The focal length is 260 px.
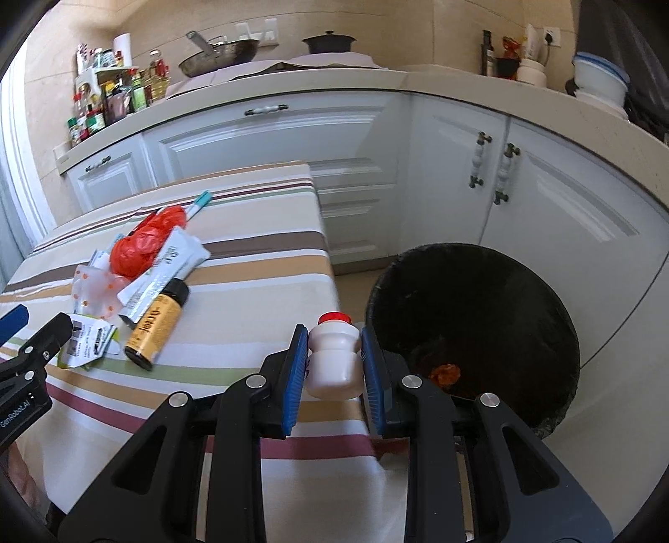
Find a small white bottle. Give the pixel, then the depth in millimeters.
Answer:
(333, 357), 105 millimeters

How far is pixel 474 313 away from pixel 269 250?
0.317 meters

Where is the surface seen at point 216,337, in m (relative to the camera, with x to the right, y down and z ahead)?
(-0.078, 0.045, 0.153)

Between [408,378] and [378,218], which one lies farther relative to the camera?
[378,218]

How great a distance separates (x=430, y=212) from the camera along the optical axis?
691mm

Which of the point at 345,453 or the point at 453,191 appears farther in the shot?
the point at 453,191

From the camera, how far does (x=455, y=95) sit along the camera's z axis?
412 millimetres

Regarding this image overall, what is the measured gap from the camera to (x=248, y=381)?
7.6cm

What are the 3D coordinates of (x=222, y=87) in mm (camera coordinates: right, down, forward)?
(-299, -479, 506)

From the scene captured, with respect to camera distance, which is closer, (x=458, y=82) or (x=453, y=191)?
(x=458, y=82)

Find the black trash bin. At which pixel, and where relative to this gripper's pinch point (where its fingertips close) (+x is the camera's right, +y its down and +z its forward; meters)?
[481,301], offset (0.221, 0.012, 0.218)

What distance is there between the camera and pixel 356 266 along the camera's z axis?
1.034 m

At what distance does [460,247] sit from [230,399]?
342mm

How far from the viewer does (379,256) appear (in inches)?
40.10

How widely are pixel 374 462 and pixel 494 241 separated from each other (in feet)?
1.583

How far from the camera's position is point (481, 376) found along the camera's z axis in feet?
1.107

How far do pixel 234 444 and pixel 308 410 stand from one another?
74 mm

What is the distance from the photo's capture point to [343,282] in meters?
1.041

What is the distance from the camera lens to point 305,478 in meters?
0.090
